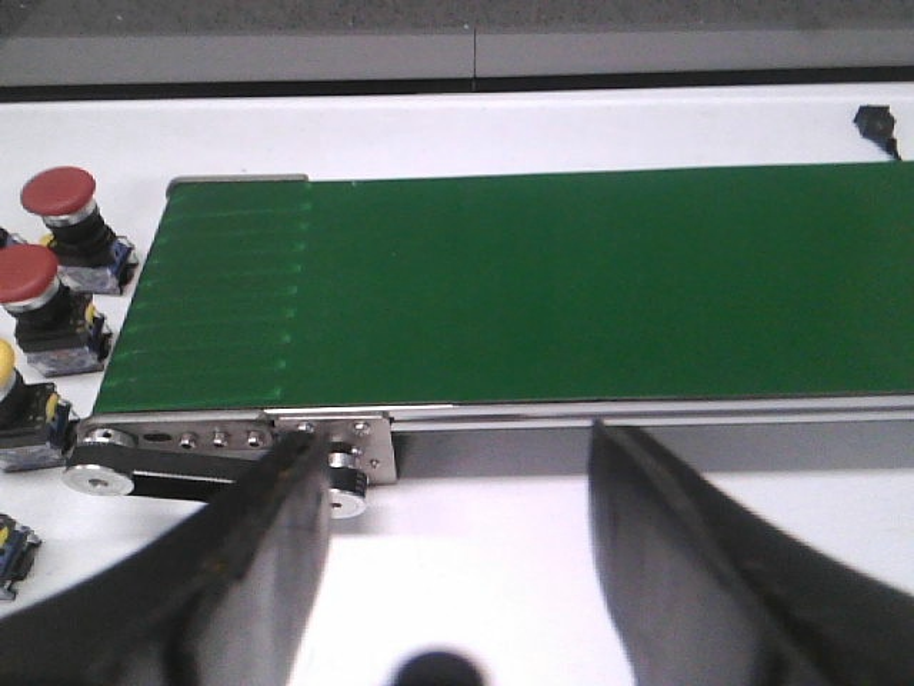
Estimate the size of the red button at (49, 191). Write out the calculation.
Real size ~ 3.7 cm
Edge pixels: (22, 191), (93, 191)
Apparent size = 93 - 22 = 71 px
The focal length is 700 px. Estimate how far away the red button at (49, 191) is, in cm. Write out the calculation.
Distance from the camera = focal length * real size / apparent size = 700 * 3.7 / 71 = 36.5 cm
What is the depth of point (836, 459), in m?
0.357
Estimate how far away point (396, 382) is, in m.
0.308
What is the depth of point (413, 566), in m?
0.327
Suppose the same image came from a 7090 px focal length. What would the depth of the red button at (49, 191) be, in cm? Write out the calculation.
Distance from the camera = focal length * real size / apparent size = 7090 * 3.7 / 71 = 369.5 cm
